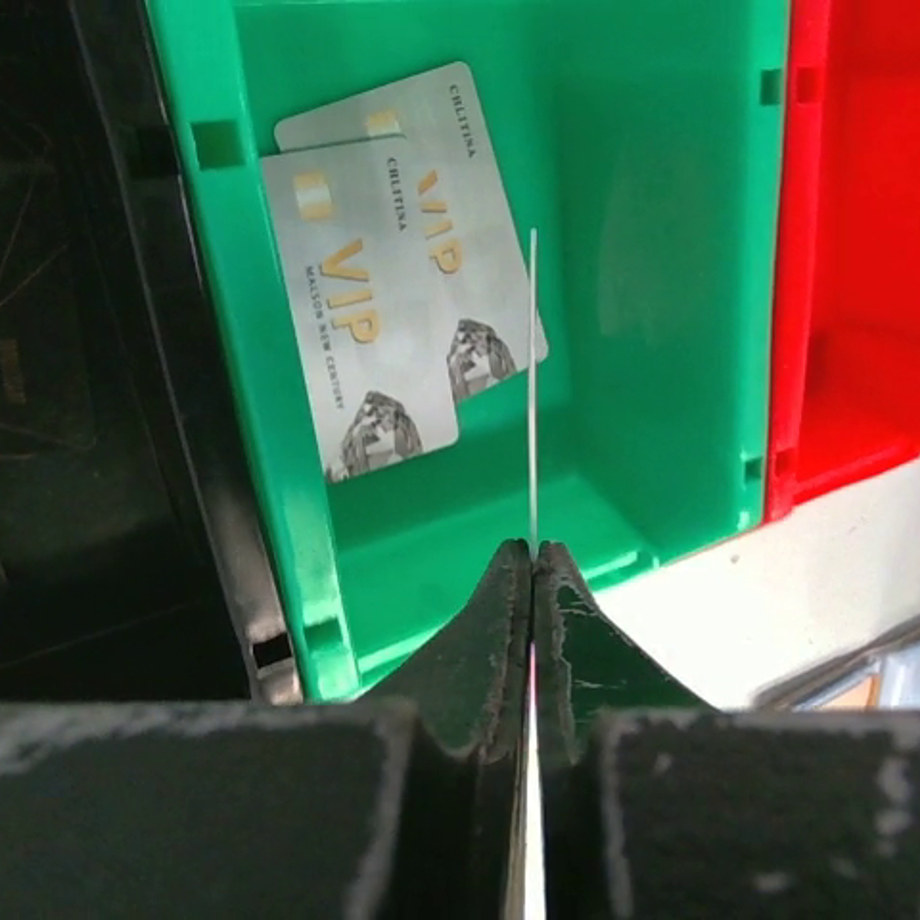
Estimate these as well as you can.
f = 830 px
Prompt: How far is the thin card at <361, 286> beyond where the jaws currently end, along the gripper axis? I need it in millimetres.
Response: 93 mm more.

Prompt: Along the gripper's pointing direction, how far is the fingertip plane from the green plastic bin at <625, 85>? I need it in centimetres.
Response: Roughly 11.5 cm ahead of the tips.

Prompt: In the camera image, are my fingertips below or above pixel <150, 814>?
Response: In the camera image, the fingertips are above pixel <150, 814>.

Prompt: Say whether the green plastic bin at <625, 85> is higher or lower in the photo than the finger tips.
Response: In the photo, the green plastic bin at <625, 85> appears higher than the finger tips.

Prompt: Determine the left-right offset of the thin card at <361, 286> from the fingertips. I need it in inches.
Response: Around 1.8 in to the left.

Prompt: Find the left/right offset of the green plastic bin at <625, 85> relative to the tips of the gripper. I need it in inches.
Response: Looks like 0.9 in to the right.

